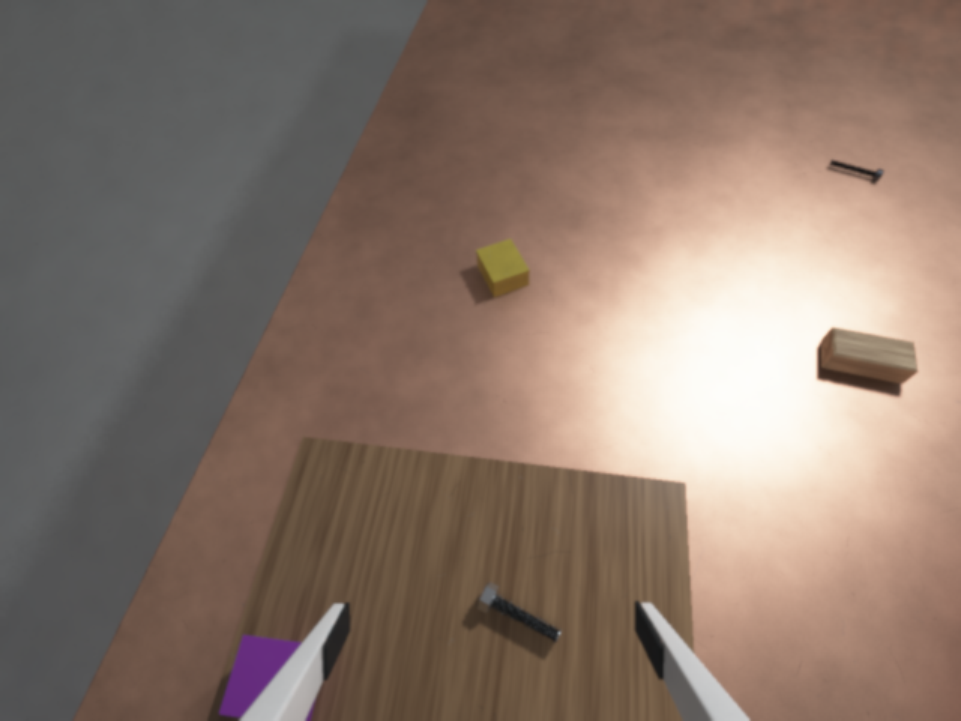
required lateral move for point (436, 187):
left
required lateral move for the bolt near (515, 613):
right
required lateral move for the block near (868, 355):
right
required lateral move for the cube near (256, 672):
left
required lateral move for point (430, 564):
left
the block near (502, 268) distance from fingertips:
29.2 centimeters
